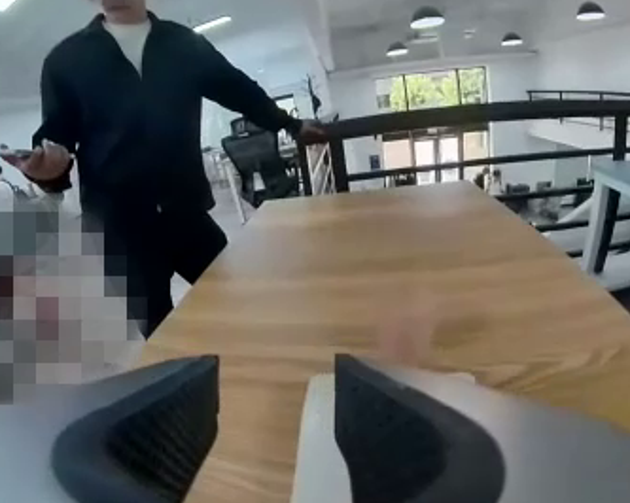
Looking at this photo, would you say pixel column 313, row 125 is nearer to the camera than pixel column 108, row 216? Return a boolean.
False

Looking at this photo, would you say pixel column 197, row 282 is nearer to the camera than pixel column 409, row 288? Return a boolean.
False

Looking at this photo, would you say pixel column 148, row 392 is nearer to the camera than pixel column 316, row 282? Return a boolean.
True

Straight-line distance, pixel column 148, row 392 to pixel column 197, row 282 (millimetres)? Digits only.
600

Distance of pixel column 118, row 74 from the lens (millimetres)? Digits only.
520

